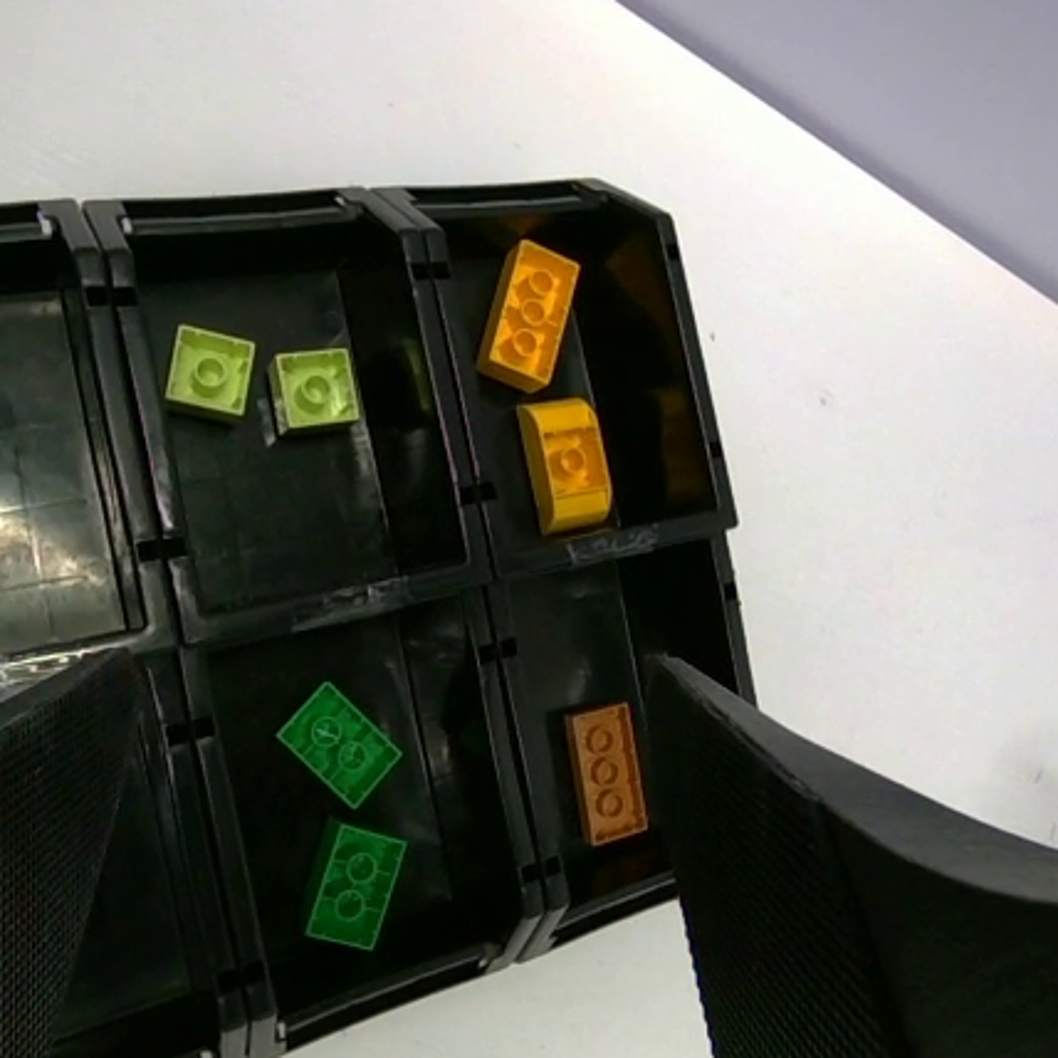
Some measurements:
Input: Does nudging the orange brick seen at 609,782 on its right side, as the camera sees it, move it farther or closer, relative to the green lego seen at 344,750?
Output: Closer.
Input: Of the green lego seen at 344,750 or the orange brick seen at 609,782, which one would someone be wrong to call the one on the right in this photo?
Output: The green lego.
